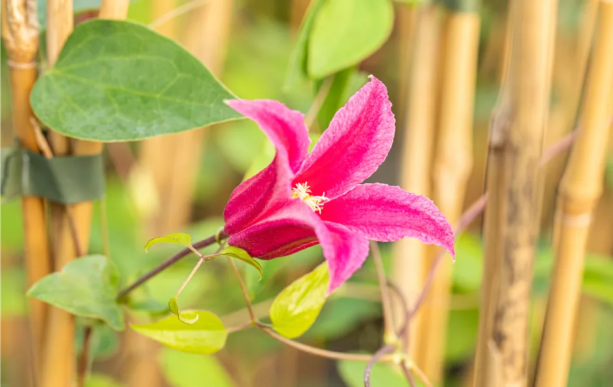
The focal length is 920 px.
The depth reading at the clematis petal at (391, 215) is 221mm.
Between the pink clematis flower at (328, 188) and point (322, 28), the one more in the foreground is the pink clematis flower at (328, 188).
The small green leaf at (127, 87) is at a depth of 250mm.
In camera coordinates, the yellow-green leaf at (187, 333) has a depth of 252mm.
